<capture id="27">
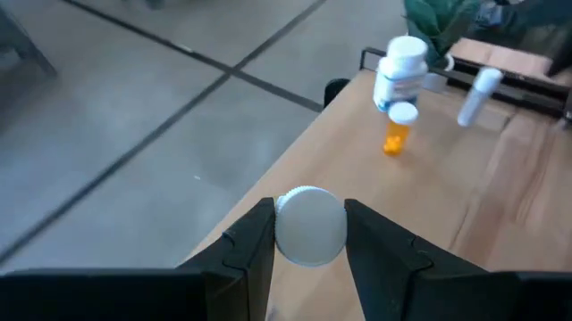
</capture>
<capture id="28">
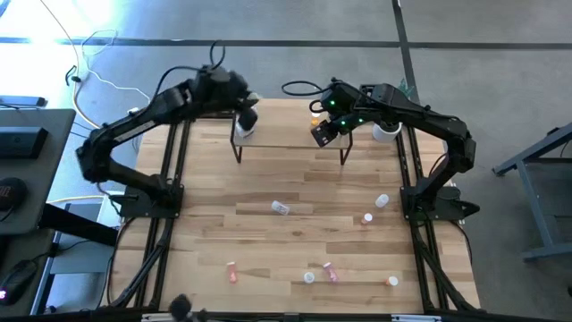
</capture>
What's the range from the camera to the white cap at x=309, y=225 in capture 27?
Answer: Relative to the camera, the white cap at x=309, y=225 in capture 27 sits at a depth of 91 millimetres.
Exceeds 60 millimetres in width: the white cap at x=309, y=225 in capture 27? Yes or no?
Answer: No
